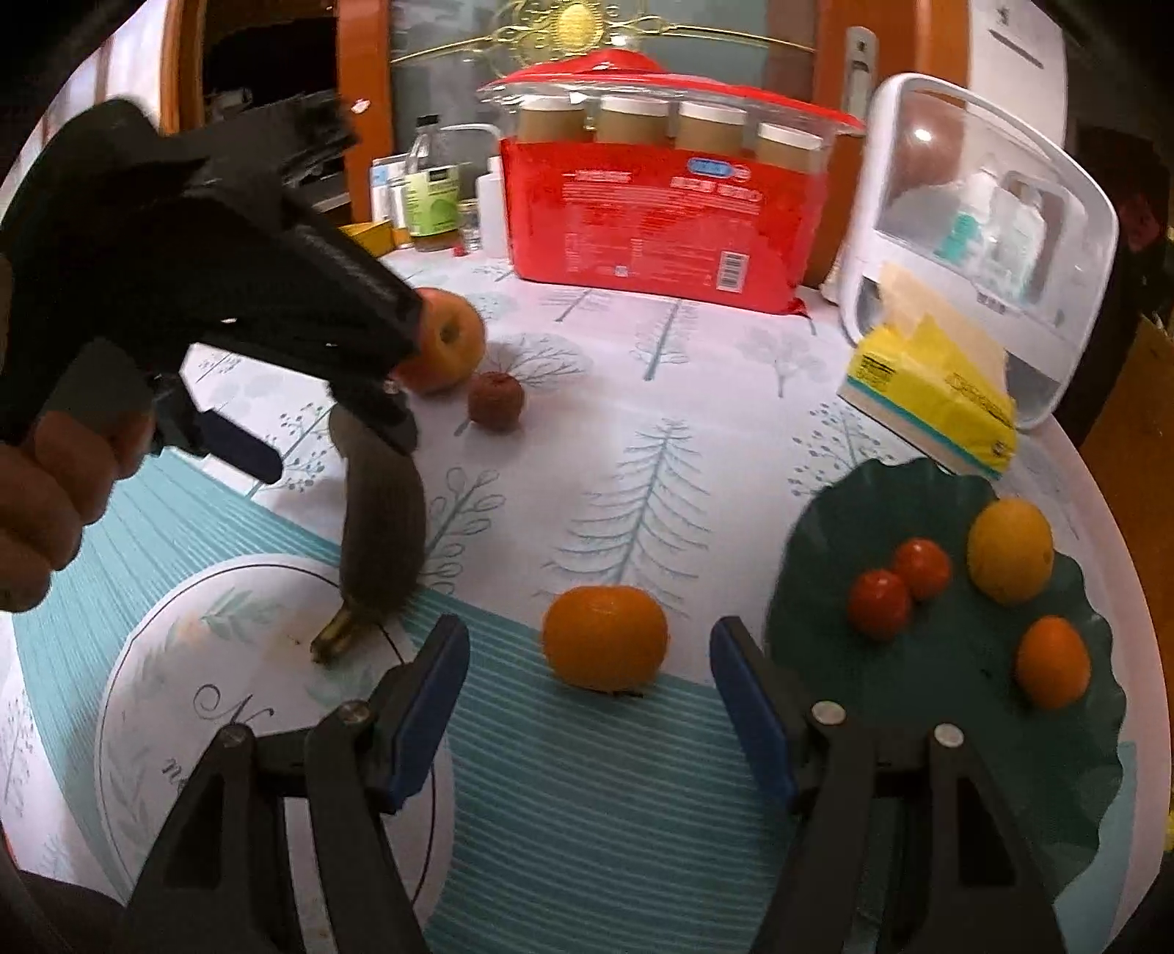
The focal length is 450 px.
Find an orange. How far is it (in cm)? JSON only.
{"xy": [605, 637], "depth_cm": 12.6}
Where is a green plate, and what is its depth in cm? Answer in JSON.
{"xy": [947, 671], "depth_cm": 13.7}
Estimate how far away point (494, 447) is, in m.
0.232
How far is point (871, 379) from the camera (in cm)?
25.3
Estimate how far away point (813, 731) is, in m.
0.069
